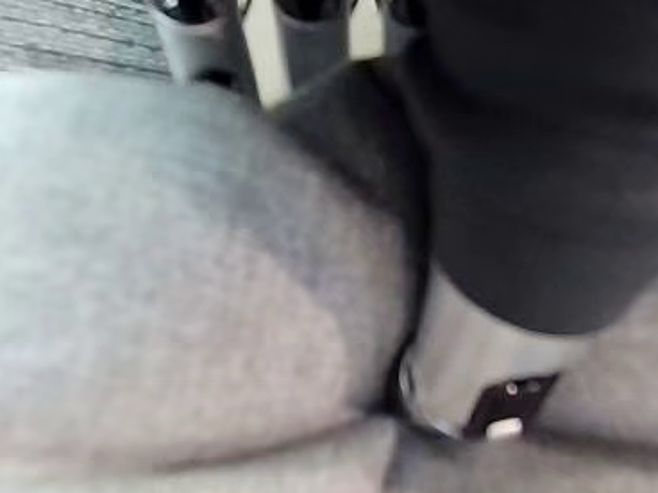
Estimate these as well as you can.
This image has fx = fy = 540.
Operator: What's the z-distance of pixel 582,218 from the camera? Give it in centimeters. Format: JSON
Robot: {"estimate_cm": 5.4}
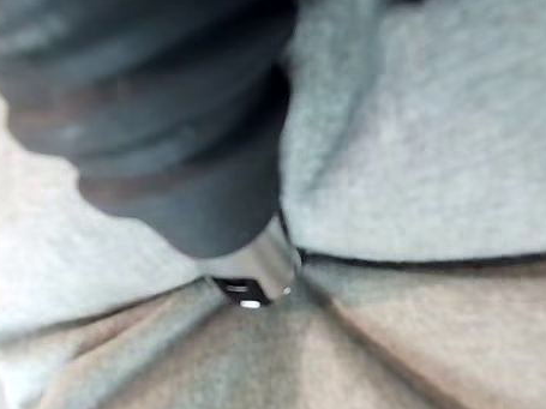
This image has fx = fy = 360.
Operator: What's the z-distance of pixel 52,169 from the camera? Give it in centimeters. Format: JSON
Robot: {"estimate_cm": 7.6}
